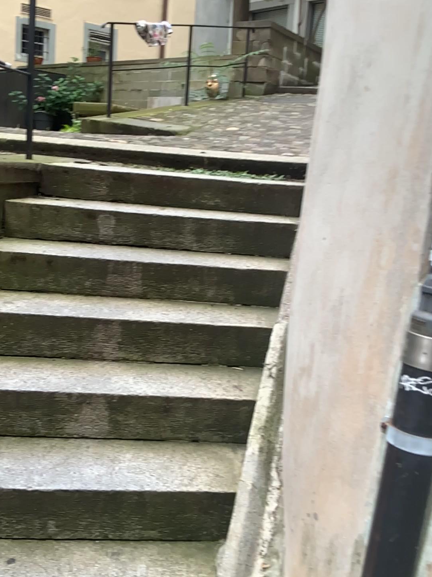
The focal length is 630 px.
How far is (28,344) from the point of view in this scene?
251 cm

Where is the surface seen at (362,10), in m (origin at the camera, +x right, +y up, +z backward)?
(0.36, 0.68, -1.56)

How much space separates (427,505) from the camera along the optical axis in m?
1.34

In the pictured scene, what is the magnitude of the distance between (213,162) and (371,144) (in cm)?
239

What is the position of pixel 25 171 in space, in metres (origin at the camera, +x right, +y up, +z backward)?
(-0.97, 0.59, -3.18)

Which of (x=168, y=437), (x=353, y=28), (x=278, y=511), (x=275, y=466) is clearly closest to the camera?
(x=353, y=28)

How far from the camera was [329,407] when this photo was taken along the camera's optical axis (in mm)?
1566

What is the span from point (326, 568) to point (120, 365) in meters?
1.22

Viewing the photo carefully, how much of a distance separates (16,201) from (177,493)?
68.6 inches

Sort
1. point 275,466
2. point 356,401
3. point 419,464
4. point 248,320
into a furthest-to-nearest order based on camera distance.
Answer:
point 248,320 → point 275,466 → point 356,401 → point 419,464

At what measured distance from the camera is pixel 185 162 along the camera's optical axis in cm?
380

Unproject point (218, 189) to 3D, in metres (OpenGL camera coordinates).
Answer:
(0.02, 0.56, -3.55)

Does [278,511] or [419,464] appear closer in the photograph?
[419,464]

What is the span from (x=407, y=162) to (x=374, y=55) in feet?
1.00

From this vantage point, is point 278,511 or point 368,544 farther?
point 278,511

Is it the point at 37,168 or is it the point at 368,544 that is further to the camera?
the point at 37,168

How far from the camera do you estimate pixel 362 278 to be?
4.90 ft

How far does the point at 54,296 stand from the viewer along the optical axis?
8.76ft

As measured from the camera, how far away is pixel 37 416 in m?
2.22

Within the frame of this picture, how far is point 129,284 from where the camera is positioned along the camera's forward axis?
2827 millimetres

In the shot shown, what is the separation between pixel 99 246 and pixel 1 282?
0.49 meters

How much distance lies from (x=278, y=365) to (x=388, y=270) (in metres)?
0.71

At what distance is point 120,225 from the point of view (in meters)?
3.17
